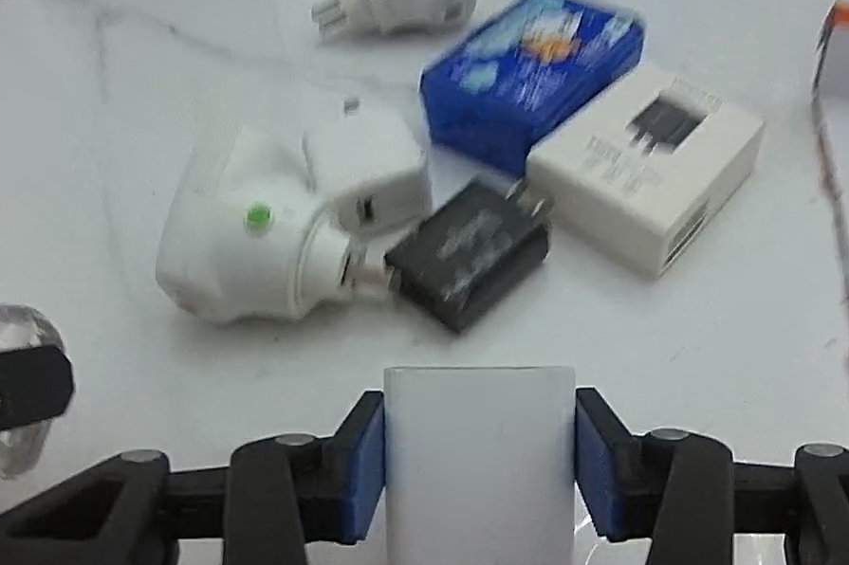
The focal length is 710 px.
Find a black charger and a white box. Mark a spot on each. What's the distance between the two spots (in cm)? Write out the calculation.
Black charger: at (471, 252), depth ~ 22.8 cm
White box: at (647, 162), depth ~ 24.0 cm
Gap across the image ~ 6.8 cm
Depth gap = 24.0 - 22.8 = 1.2 cm
Distance = sqrt(gap across the image**2 + depth gap**2) = sqrt(6.8**2 + 1.2**2) = 6.9 cm
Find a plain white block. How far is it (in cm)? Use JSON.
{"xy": [481, 484], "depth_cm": 12.2}
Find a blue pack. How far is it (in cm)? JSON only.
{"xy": [533, 67], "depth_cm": 27.0}
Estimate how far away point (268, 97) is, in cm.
32.5
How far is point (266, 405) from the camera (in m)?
0.22
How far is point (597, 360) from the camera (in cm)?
22.1
